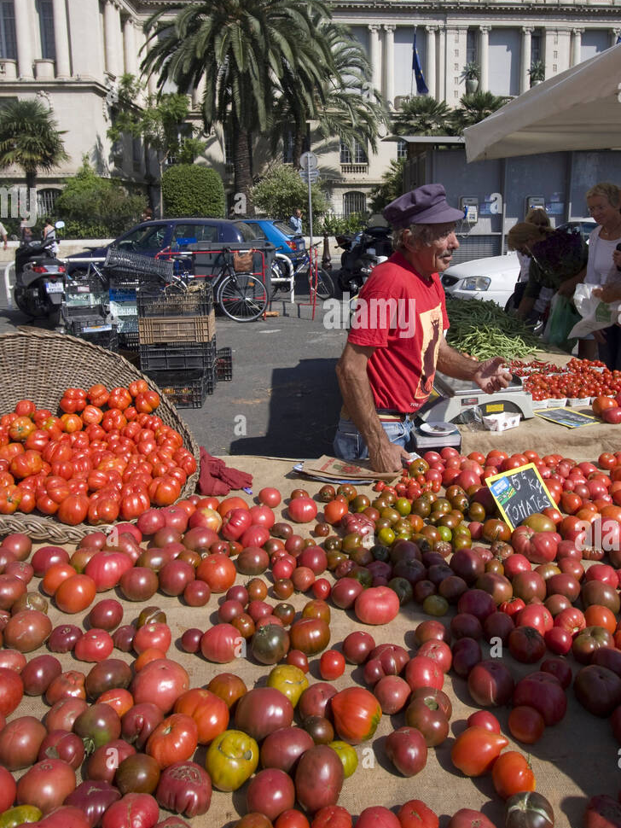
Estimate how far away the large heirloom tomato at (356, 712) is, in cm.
192.8
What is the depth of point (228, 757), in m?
1.801
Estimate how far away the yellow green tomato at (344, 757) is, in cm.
182.4
